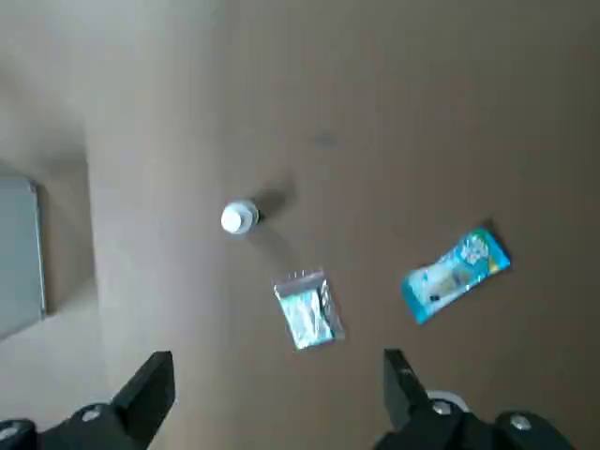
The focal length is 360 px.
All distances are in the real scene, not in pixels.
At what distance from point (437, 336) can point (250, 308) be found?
1.037ft

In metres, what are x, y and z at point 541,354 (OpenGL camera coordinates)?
(0.398, -0.213, -0.597)

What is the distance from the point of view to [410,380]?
0.374 ft

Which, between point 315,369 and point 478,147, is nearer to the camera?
point 478,147

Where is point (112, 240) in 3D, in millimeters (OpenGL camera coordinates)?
(-324, -24, -619)

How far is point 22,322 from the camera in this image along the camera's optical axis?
1.894 ft

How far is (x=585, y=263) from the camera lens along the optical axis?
1.895 ft

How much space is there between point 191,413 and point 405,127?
61.3cm

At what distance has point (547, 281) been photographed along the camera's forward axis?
0.584 meters

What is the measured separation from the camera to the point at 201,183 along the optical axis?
600 millimetres

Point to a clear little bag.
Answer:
(307, 308)

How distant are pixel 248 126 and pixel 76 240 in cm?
35.9

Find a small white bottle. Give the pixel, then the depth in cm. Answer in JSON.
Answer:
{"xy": [238, 217], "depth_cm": 50.6}

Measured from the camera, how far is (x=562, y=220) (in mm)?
573

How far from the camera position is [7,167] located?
617mm

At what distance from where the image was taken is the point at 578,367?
23.44 inches

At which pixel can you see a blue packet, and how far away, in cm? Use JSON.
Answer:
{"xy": [457, 275], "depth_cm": 58.2}

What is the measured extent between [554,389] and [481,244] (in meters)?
0.282

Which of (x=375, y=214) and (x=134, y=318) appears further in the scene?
(x=134, y=318)
